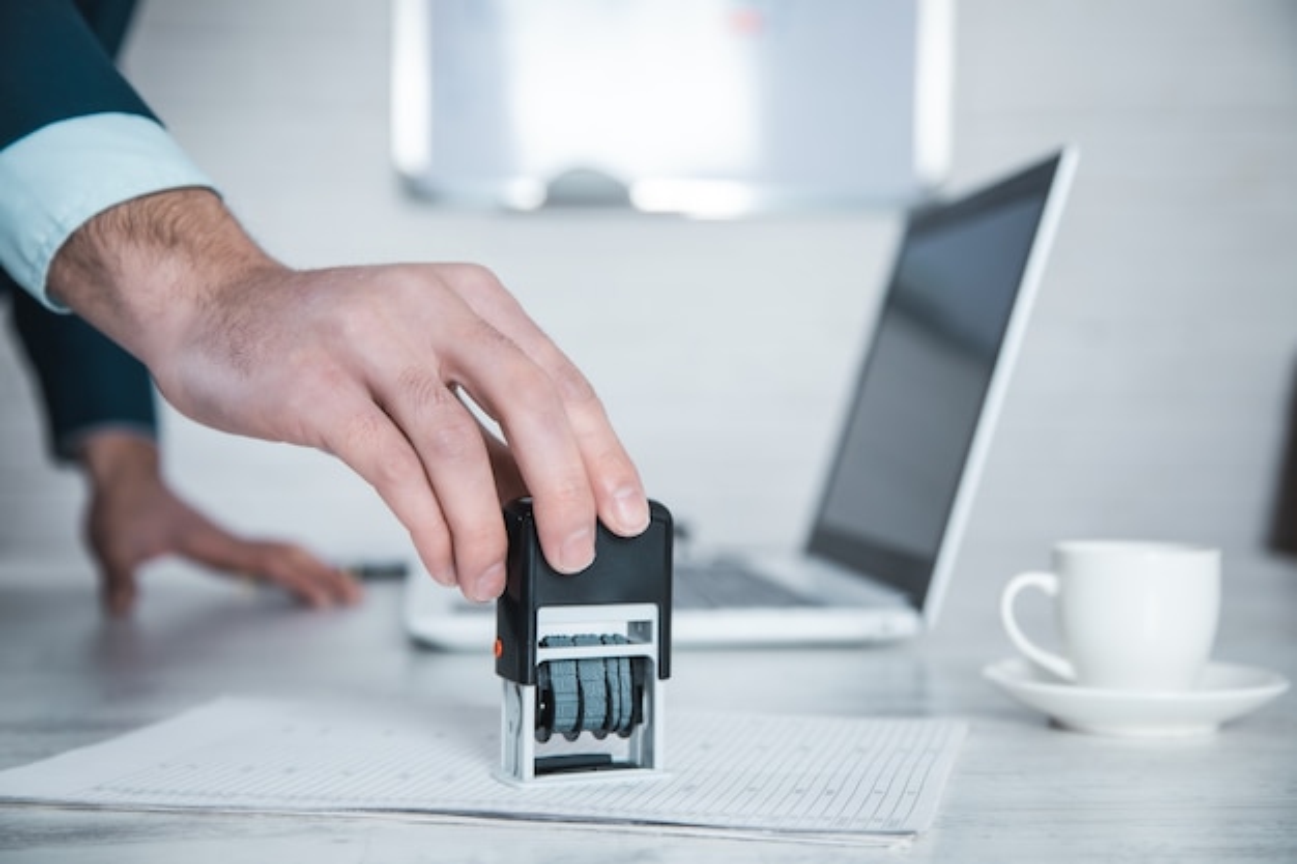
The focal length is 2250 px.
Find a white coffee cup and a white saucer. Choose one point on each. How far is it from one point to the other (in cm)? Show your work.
White coffee cup: pixel (1126, 612), depth ≈ 92.0 cm
White saucer: pixel (1140, 707), depth ≈ 88.9 cm
Gap across the image ≈ 3.5 cm
Depth gap = 92.0 - 88.9 = 3.1 cm
Total distance = √(gap across the image² + depth gap²) = √(3.5² + 3.1²) = 4.7 cm
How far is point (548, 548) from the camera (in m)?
0.789
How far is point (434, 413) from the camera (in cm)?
80.3
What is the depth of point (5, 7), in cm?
99.1
